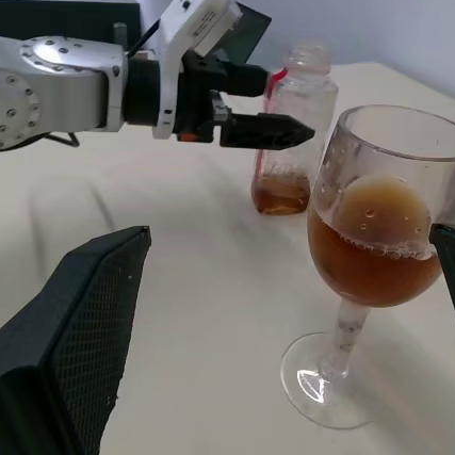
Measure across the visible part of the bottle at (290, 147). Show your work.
Real size: about 15.4 cm
Edges: (277, 215), (312, 41)
Size in pixels = sqrt((312 - 277)^2 + (215 - 41)^2) = 177 px
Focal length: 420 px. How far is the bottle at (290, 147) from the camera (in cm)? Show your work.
Distance = focal length * real size / size in pixels = 420 * 15.4 / 177 = 36.5 cm
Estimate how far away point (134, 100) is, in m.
0.298
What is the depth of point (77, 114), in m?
0.283
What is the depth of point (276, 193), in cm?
38.8
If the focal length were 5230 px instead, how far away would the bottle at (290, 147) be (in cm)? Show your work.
Distance = focal length * real size / size in pixels = 5230 * 15.4 / 177 = 455.0 cm
